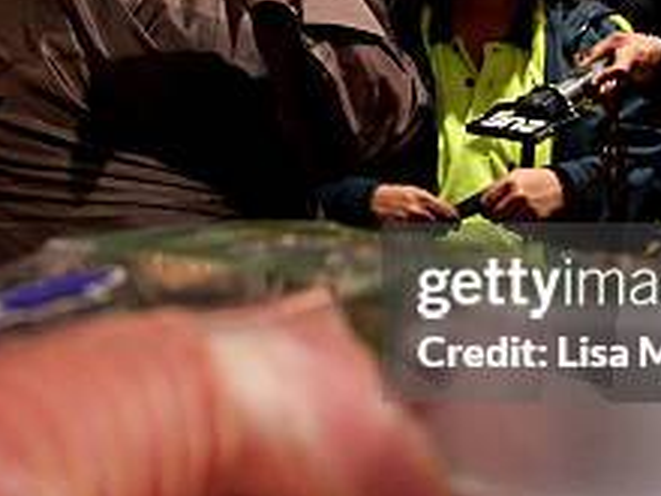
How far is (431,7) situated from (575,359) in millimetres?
1911

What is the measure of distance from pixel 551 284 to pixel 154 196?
0.50m

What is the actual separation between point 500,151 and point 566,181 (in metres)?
0.17

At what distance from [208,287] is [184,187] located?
533 millimetres

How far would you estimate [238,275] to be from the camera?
459 mm

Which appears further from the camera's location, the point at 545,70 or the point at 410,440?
the point at 545,70

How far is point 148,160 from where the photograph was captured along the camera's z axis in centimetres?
98

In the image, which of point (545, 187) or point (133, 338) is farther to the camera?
point (545, 187)

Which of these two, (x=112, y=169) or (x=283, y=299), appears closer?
(x=283, y=299)

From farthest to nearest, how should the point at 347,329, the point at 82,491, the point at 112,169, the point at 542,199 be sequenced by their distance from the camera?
the point at 542,199, the point at 112,169, the point at 347,329, the point at 82,491

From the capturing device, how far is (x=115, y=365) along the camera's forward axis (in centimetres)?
38

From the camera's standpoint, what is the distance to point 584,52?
7.37ft

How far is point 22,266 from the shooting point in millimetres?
505

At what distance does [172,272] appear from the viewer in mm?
462

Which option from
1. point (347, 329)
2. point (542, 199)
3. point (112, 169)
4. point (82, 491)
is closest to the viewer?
point (82, 491)

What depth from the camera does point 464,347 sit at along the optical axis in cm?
46

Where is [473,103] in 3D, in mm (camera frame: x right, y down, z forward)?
(215, -219, 2255)

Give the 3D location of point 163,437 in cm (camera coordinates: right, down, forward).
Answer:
(-4, 5, 37)

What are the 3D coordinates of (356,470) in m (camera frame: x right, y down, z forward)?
(0.01, 0.05, 0.38)

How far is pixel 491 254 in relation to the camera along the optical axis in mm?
527

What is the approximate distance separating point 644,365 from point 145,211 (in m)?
0.54

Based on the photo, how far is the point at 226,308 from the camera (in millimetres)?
427
